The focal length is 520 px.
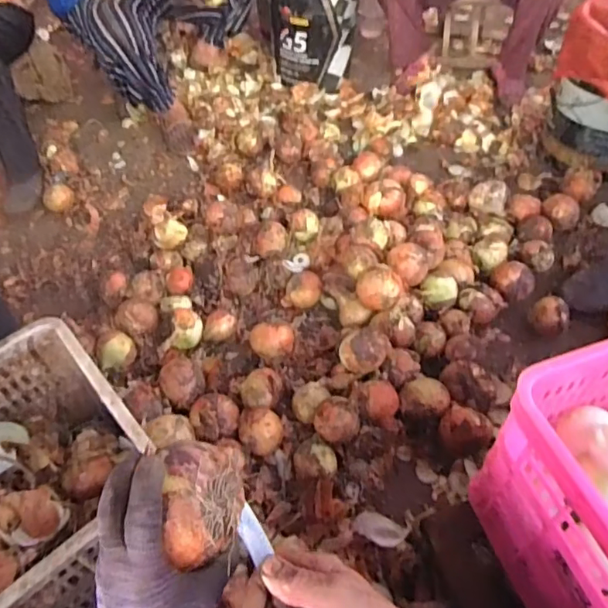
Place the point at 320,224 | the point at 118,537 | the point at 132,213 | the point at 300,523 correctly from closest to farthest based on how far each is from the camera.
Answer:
the point at 118,537, the point at 300,523, the point at 320,224, the point at 132,213

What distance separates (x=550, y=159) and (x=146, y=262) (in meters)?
1.15

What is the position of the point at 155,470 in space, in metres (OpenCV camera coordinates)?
(-0.106, 0.119, 0.376)

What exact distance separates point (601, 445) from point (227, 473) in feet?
1.44

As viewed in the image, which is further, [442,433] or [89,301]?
[89,301]

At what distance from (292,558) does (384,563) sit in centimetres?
49.2

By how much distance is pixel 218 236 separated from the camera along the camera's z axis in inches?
46.73

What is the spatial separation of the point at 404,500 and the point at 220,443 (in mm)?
331

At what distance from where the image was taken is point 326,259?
1.18 metres

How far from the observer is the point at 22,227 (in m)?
1.35

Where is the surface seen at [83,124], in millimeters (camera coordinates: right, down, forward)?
(-692, -561, 1632)

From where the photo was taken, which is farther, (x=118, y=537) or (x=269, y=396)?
(x=269, y=396)

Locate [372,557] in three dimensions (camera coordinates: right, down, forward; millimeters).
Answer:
(106, 392, 818)

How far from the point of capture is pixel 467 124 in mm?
1523

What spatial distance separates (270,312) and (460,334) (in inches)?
15.96

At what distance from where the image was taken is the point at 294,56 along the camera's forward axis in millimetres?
1624

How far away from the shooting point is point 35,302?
3.883 feet

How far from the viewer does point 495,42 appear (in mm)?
1907

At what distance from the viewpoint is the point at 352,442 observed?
35.93 inches

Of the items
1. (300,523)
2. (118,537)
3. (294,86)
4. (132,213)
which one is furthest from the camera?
(294,86)

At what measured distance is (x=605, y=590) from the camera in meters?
0.52

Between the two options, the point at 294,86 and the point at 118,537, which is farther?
the point at 294,86

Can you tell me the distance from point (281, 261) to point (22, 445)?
1.957 ft
